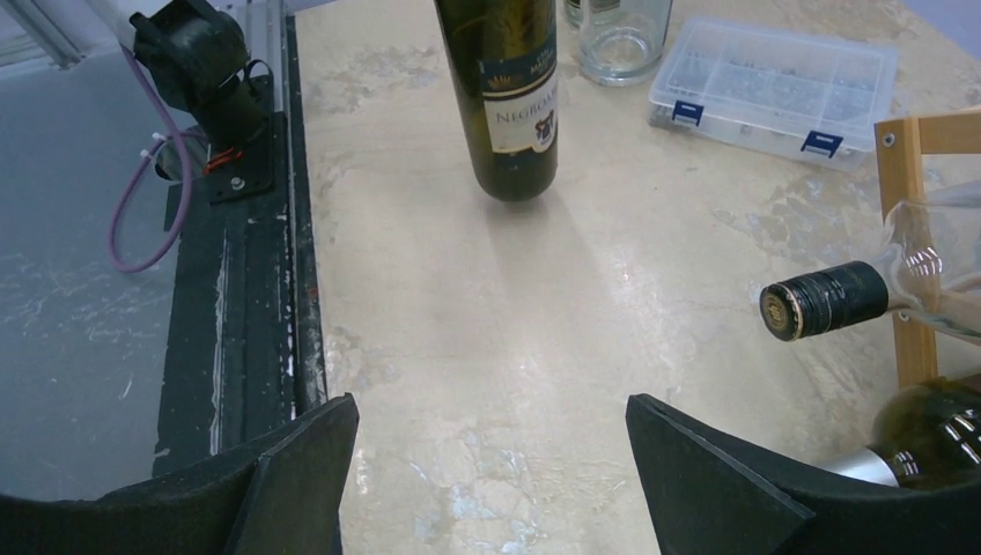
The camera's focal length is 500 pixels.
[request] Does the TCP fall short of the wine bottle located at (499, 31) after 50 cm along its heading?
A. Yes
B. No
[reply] B
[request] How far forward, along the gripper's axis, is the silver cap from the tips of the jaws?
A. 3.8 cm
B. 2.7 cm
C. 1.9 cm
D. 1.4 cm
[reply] A
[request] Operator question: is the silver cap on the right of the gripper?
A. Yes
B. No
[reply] A
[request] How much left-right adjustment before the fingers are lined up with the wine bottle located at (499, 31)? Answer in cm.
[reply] right by 0.5 cm
